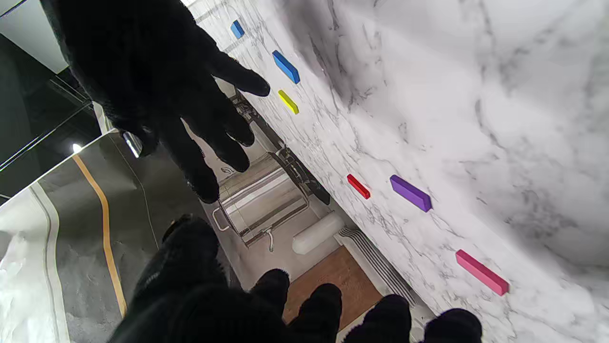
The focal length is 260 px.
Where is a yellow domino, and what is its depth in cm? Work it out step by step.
Location: (284, 96)
Endpoints: (278, 91), (298, 112)
Apparent size = sqrt((298 - 278)^2 + (112 - 91)^2) = 29 px
Physical size: about 4.9 cm
Depth = focal length * physical size / apparent size = 260 * 4.9 / 29 = 43.9 cm
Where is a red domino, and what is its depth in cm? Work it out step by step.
Location: (364, 192)
Endpoints: (347, 176), (369, 197)
Apparent size = sqrt((369 - 347)^2 + (197 - 176)^2) = 30 px
Physical size: about 4.6 cm
Depth = focal length * physical size / apparent size = 260 * 4.6 / 30 = 39.9 cm
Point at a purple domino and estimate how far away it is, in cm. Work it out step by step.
Location: (405, 188)
Endpoints: (390, 178), (431, 206)
Apparent size = sqrt((431 - 390)^2 + (206 - 178)^2) = 50 px
Physical size: about 4.5 cm
Depth = focal length * physical size / apparent size = 260 * 4.5 / 50 = 23.4 cm
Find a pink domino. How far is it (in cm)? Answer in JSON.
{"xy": [474, 267], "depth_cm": 22.7}
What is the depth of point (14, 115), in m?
2.980
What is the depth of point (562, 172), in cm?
10.7
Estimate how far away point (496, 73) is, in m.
0.104
